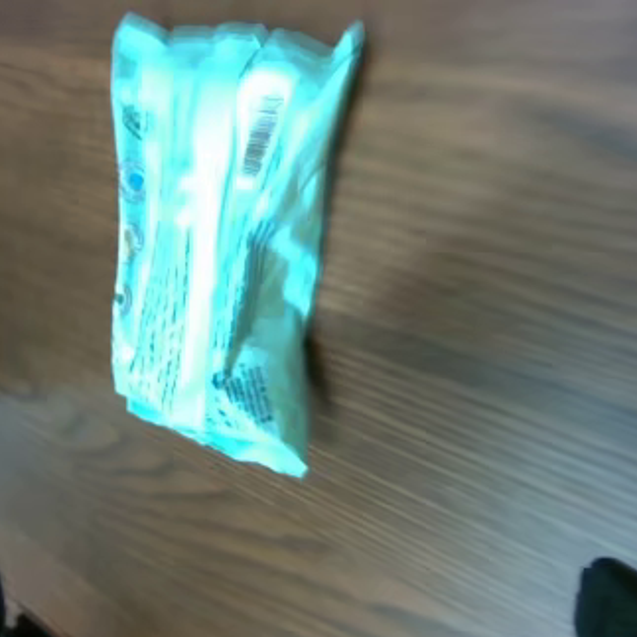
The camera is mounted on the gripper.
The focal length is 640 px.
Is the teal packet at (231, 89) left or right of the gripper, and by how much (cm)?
1.7 cm left

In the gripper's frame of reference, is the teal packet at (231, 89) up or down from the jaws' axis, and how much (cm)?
6.4 cm up

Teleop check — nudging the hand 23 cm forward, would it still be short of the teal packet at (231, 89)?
no

